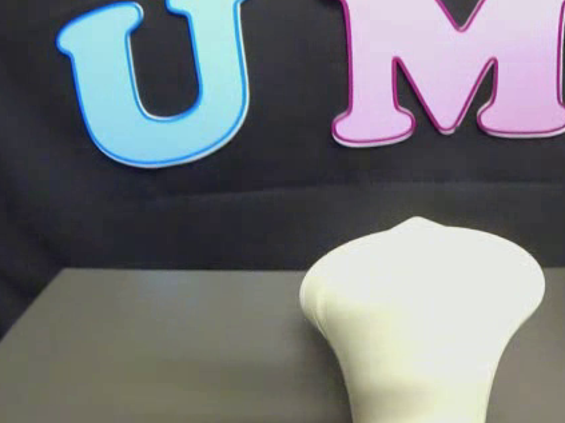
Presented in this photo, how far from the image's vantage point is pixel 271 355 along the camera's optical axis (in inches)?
9.68

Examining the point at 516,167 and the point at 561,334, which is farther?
the point at 516,167

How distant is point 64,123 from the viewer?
2.311 ft

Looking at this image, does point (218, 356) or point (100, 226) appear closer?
point (218, 356)

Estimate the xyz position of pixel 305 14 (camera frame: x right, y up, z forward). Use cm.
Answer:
(1.1, 33.0, 58.3)

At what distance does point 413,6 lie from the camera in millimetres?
552

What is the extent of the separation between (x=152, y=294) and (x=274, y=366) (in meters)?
0.147

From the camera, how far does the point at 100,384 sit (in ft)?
0.828

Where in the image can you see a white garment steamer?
[420, 364]

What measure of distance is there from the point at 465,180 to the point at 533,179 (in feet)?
0.402

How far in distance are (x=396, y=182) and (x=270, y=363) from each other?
0.513 metres

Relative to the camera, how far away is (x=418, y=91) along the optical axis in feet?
2.015

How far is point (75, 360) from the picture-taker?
0.279m

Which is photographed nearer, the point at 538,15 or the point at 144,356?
the point at 144,356

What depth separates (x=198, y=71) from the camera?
2.113ft

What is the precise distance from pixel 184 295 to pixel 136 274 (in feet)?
0.252

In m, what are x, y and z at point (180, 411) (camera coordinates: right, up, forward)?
(-0.065, -0.123, 0.220)

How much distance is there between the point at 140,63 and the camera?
64.4cm

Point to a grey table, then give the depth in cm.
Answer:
[120, 403], 23.4 cm
